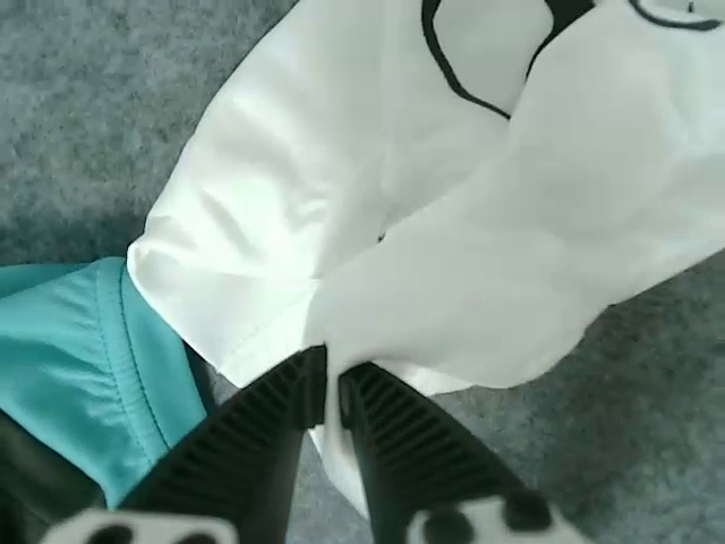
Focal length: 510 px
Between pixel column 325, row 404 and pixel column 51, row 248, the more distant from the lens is pixel column 51, row 248.
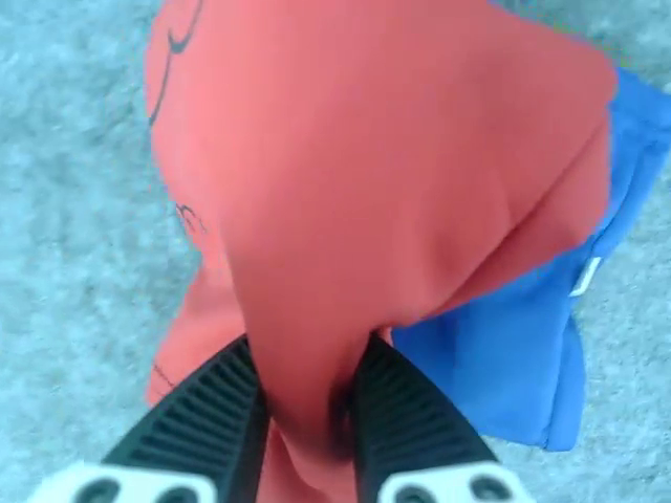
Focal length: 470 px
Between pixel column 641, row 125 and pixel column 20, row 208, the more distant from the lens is pixel column 20, row 208.
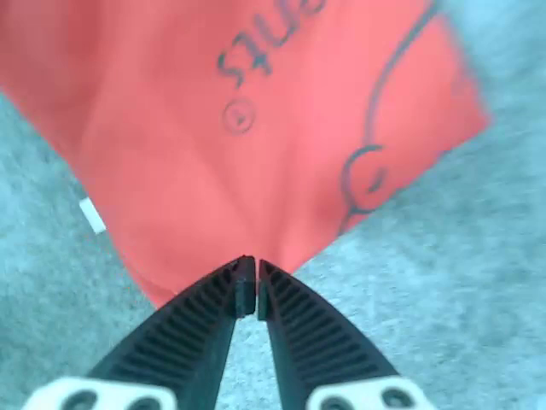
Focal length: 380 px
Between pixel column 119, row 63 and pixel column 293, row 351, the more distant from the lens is pixel column 119, row 63.
